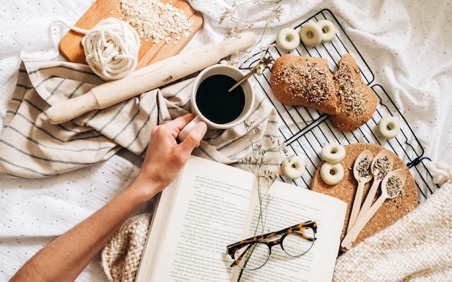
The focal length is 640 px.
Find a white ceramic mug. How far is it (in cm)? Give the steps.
Location: (219, 103)
Opposite edges: (178, 138), (242, 73)
Size in pixels = √((242 - 178)² + (138 - 73)²) = 91 px
Actual size ≈ 13.5 cm
Distance = focal length × actual size / size in pixels = 640 × 13.5 / 91 = 94.9 cm
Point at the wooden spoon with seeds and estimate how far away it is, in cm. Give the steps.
Location: (362, 180)
Opposite edges: (347, 231), (367, 150)
Size in pixels = √((367 - 347)² + (231 - 150)²) = 83 px
Actual size ≈ 13.5 cm
Distance = focal length × actual size / size in pixels = 640 × 13.5 / 83 = 104.1 cm
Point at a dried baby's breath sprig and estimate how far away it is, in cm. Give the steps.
Location: (262, 167)
Opposite edges: (255, 121), (262, 232)
Size in pixels = √((262 - 255)² + (232 - 121)²) = 111 px
Actual size ≈ 17.4 cm
Distance = focal length × actual size / size in pixels = 640 × 17.4 / 111 = 100.3 cm
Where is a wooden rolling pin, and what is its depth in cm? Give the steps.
Location: (149, 78)
Opposite edges: (48, 118), (255, 36)
Size in pixels = √((255 - 48)² + (118 - 36)²) = 223 px
Actual size ≈ 33.5 cm
Distance = focal length × actual size / size in pixels = 640 × 33.5 / 223 = 96.1 cm
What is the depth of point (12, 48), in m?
0.989
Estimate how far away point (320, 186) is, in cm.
101.8
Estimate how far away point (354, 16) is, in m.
1.060
